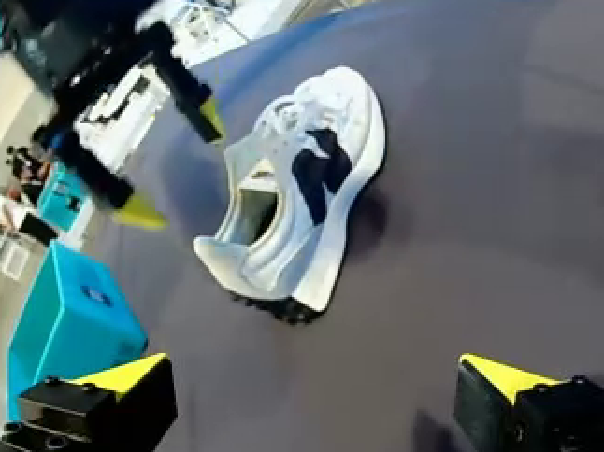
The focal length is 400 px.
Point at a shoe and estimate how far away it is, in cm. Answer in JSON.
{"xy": [313, 148], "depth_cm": 35.7}
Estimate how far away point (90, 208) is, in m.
1.443
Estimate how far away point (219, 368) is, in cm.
40.5
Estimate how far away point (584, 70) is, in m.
0.289
